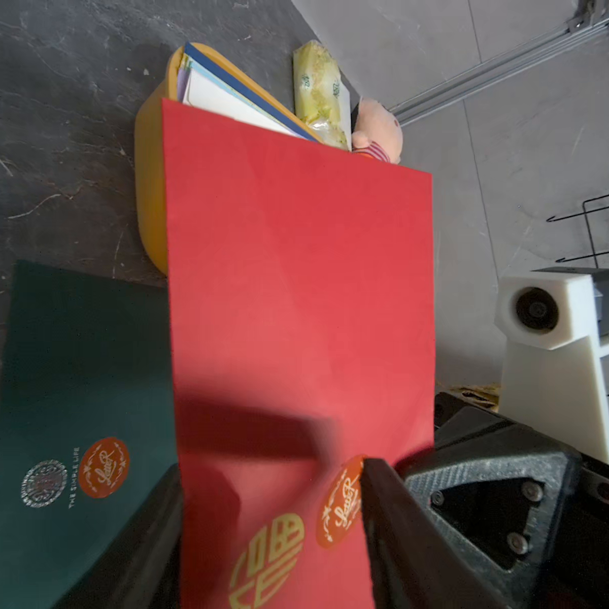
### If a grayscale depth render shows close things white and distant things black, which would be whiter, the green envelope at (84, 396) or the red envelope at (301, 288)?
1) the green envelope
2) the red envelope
2

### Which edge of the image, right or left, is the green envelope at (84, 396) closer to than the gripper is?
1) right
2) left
2

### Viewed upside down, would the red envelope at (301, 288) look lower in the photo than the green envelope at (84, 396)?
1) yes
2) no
1

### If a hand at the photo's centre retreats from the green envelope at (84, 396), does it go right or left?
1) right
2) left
1

